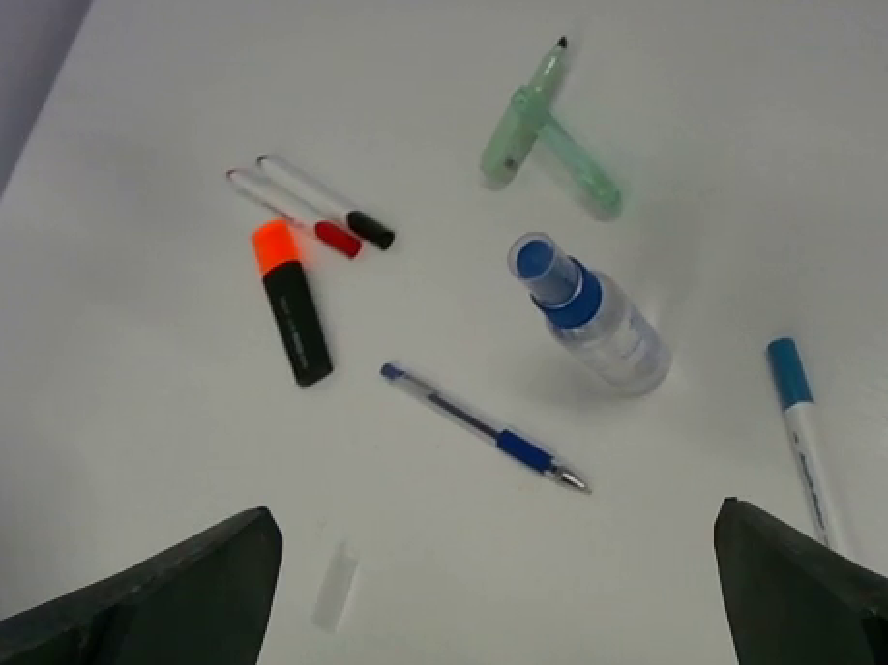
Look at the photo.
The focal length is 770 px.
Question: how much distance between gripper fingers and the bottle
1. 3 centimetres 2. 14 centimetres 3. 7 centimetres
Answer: 2

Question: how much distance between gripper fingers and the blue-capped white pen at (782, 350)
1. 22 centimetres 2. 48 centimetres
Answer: 1

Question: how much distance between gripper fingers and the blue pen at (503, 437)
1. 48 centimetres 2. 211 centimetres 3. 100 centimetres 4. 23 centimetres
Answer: 4

